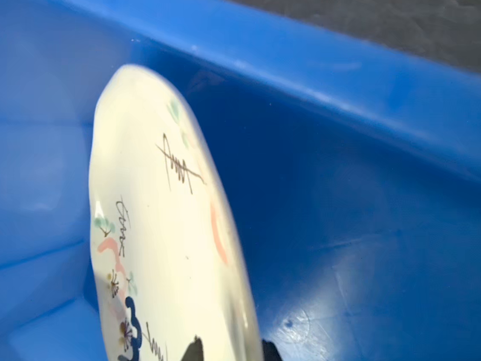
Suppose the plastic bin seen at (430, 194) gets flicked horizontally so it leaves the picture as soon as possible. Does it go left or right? Right
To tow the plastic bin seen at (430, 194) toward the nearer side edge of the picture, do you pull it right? Yes
